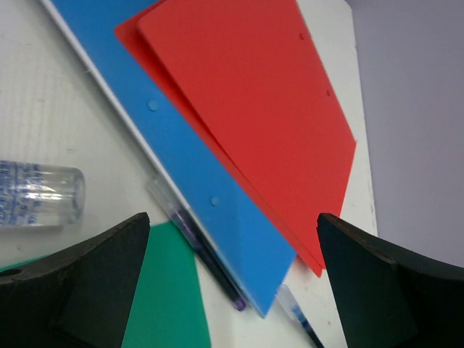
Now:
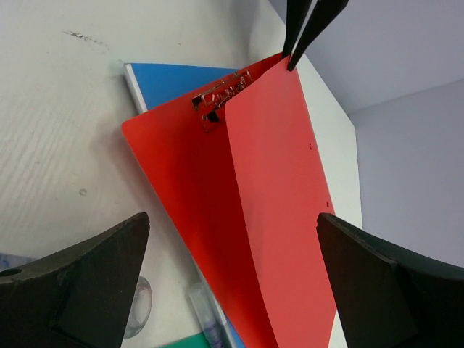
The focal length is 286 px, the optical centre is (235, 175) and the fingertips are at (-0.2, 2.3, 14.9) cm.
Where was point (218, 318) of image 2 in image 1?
[181, 203]
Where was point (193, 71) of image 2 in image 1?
out of view
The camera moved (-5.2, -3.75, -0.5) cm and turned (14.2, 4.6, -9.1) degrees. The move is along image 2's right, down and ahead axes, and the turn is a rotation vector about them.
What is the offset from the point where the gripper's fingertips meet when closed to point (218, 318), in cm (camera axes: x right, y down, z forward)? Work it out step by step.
Same point in image 1: (181, 203)
Lens distortion: small
Corrected for the turn = (181, 203) rotated by (-14.2, -4.6, 9.1) degrees = (143, 267)
Parallax in x = 143 − 218 = -75 px
Pixels from centre = 143 − 235 = -92 px
Depth = (focal length × move right − pixels from centre × move ahead) ÷ parallax = (286 × (-5.2) − (-92) × (-0.5)) ÷ (-75) = (-1487.2 − 46) ÷ (-75) = -1533.2 ÷ (-75) = 20.4 cm
Right of the camera = (x − centre x) × depth ÷ focal length = (218 − 235) × 20.4 ÷ 286 = -1.2 cm
Down from the camera = (y − centre y) × depth ÷ focal length = (318 − 175) × 20.4 ÷ 286 = 10.2 cm
Offset = (right, down, depth) − fingertips = (-1.2, 10.2, 20.4) − (-0.2, 2.3, 14.9) = (-1.0, 7.9, 5.5) cm
Is that point where the fingertips would close? no
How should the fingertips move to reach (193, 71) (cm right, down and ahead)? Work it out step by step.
Same point in image 1: out of view, so can't triangulate
Depth ≈ 23.6 cm
Right of the camera = (x − centre x) × depth ÷ focal length = (193 − 235) × 23.6 ÷ 286 = -3.5 cm
Down from the camera = (y − centre y) × depth ÷ focal length = (71 − 175) × 23.6 ÷ 286 = -8.6 cm
Offset = (right, down, depth) − fingertips = (-3.5, -8.6, 23.6) − (-0.2, 2.3, 14.9) = (-3.3, -10.9, 8.7) cm
Is that point where the fingertips would close? no
